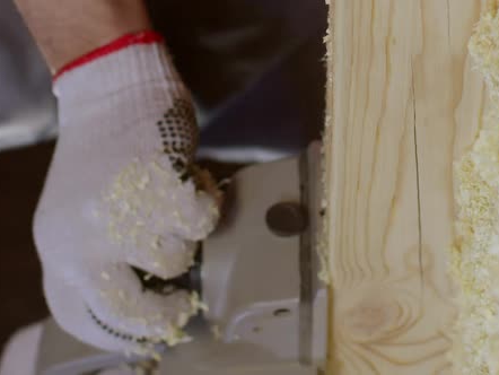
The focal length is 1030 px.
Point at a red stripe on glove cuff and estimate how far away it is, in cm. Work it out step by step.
Position in the image: (111, 49)
Edge pixels: (53, 75), (156, 32)
Span in the image = sqrt((156 - 53)^2 + (75 - 32)^2) = 112 px
Actual span ≈ 6.9 cm
Distance from the camera = focal length * actual span / span in the image = 1030 * 6.9 / 112 = 63.5 cm
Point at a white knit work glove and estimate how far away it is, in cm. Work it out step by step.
Position in the image: (122, 197)
Edge pixels: (115, 348), (131, 34)
Span in the image = sqrt((131 - 115)^2 + (348 - 34)^2) = 314 px
Actual span ≈ 18.3 cm
Distance from the camera = focal length * actual span / span in the image = 1030 * 18.3 / 314 = 60.0 cm
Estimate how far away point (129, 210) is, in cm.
57.8
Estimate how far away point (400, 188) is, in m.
0.464
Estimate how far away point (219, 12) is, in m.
0.760
